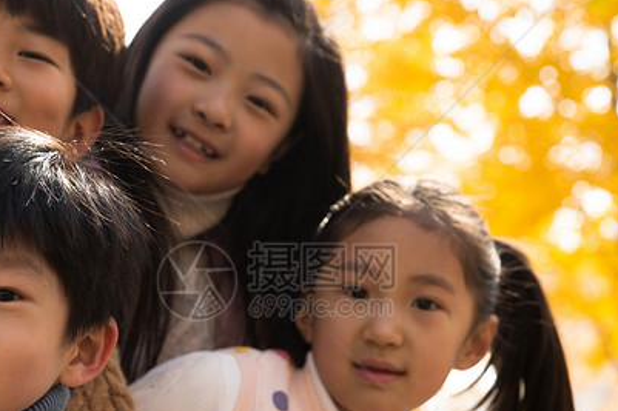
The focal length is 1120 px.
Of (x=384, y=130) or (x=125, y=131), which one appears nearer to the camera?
(x=125, y=131)

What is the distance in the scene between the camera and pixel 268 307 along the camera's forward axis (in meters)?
2.36

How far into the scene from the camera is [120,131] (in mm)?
2217

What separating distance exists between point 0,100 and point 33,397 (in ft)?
2.50

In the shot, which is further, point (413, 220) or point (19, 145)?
point (413, 220)

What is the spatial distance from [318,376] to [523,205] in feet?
15.5

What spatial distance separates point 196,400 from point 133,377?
1.00 ft

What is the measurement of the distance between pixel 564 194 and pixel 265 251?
4.59 meters

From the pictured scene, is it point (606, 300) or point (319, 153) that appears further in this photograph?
point (606, 300)

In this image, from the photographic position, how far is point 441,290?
2.21 m

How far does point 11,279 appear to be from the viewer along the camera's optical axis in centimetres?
145

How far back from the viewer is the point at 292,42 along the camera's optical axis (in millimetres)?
2586

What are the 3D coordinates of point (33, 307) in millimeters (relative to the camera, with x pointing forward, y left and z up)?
(1461, 365, -134)

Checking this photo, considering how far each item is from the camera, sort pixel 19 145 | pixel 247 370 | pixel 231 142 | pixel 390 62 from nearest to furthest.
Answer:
1. pixel 19 145
2. pixel 247 370
3. pixel 231 142
4. pixel 390 62

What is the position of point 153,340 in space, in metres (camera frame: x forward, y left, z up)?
(2.31, 0.33, -0.28)

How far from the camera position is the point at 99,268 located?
1560mm

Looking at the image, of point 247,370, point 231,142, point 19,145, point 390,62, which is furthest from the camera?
point 390,62

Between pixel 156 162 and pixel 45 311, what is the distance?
0.88 meters

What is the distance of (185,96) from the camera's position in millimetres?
2455

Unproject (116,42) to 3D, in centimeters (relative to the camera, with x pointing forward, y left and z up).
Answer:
(232, 40, 34)

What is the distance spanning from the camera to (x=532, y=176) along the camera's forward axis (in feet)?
22.0

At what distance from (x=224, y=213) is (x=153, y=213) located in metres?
0.47

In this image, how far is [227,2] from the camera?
2.58 meters
